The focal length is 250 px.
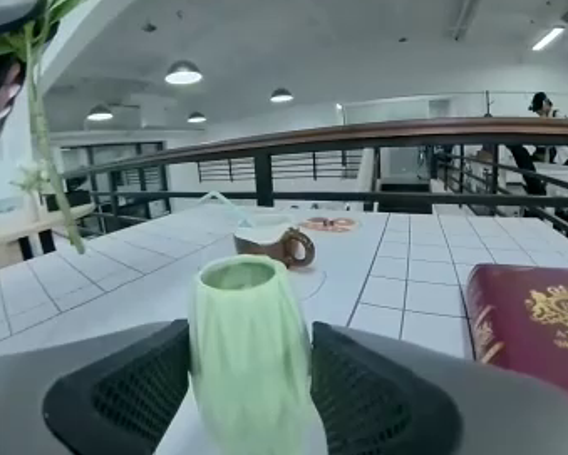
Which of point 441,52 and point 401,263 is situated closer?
point 401,263

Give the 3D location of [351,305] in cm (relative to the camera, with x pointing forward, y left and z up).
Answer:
(27.9, -7.5, -8.7)

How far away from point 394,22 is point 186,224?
4.788 metres

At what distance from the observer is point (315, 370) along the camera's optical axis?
0.105 meters

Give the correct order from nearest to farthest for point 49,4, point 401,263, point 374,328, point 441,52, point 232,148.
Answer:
1. point 49,4
2. point 374,328
3. point 401,263
4. point 232,148
5. point 441,52

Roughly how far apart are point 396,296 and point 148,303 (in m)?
0.296

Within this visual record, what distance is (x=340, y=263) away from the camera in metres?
0.381

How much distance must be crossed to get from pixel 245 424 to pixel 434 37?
5812mm

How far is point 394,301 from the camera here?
275mm

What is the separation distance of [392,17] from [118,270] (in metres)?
4.866

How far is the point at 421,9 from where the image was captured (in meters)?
2.900

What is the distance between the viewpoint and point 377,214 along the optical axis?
0.616 m

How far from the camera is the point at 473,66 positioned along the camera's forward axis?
145.89 inches

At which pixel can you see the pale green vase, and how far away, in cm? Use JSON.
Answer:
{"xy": [253, 363], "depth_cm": 9.1}

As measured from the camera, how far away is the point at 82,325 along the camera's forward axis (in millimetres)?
232

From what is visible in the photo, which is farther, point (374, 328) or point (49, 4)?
point (374, 328)

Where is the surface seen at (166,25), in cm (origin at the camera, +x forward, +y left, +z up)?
(265.8, 161.6, 284.3)

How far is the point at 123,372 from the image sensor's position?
62mm
